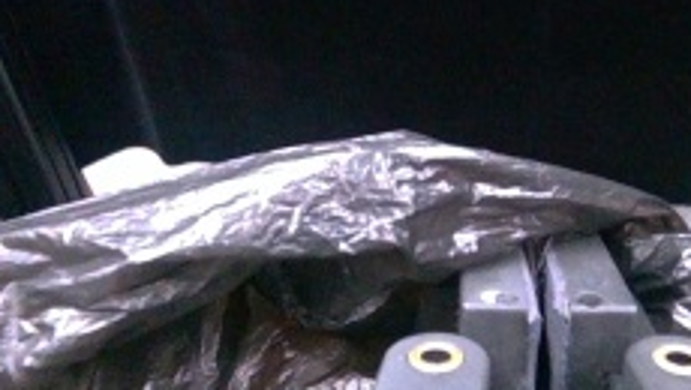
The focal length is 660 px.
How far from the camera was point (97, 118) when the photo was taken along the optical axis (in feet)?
4.58

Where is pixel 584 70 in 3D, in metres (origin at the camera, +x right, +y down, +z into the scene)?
(0.405, -0.212, 1.062)

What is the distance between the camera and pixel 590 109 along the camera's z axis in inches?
43.38

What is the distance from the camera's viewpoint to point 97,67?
1326 millimetres

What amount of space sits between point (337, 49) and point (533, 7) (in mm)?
342

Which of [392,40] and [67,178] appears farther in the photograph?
[67,178]

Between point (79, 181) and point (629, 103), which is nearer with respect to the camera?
point (629, 103)

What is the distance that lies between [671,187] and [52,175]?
46.93 inches

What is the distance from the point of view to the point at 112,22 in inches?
48.85

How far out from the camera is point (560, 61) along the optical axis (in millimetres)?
1061

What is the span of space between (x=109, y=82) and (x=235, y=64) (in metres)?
0.28

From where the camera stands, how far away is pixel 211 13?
46.71 inches

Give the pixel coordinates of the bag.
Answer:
(271, 238)

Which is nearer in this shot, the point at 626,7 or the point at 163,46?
the point at 626,7

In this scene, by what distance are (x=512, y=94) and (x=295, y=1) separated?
1.311 ft

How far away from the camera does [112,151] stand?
145.9 centimetres

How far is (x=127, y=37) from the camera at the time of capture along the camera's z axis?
1.25 m

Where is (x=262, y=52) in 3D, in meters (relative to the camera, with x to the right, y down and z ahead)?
(-0.140, -0.253, 1.202)
